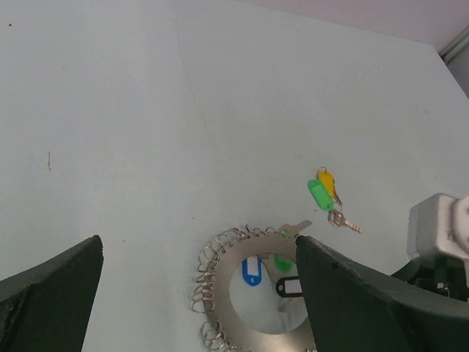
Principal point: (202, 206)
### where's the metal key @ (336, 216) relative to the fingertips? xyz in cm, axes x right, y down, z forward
18.2, -0.3, 29.5

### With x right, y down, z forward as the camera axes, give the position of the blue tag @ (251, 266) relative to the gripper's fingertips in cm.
5.6, 5.0, 21.8

